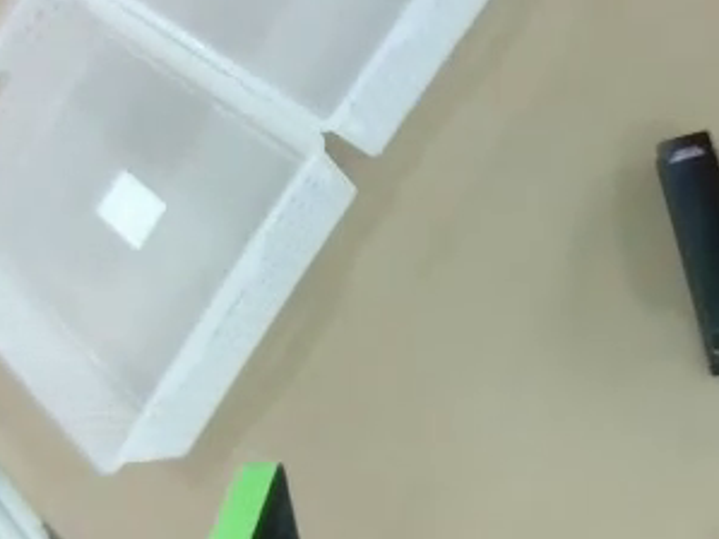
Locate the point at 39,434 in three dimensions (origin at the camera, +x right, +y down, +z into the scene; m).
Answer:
(-0.223, 0.113, 0.573)

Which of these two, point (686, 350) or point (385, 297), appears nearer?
point (686, 350)

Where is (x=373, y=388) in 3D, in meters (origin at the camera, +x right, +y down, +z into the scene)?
(0.007, 0.066, 0.481)

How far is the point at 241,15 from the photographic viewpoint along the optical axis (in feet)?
1.892

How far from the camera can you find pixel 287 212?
452 mm

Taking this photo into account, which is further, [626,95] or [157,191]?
[157,191]

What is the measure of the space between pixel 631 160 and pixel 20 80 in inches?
16.90

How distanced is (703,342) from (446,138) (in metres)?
0.188

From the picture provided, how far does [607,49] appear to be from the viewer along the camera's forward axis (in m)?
0.469

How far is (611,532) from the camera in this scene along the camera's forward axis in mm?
412

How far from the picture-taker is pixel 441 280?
47.9cm

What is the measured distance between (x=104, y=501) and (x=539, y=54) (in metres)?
0.387

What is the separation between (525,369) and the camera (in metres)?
0.449

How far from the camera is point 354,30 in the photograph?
1.759ft

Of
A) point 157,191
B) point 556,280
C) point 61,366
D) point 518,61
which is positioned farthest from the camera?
point 157,191

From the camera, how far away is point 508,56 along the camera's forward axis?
0.493m

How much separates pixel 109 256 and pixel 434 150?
0.233 metres

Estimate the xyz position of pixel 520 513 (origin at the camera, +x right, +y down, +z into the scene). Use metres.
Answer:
(0.080, 0.126, 0.433)

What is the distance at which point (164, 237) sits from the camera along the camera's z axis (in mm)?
559

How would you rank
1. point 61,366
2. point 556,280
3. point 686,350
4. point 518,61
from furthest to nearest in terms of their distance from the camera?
point 61,366 → point 518,61 → point 556,280 → point 686,350

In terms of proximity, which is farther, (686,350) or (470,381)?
(470,381)

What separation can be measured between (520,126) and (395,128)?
7.5 centimetres

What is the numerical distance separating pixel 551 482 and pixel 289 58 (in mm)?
307
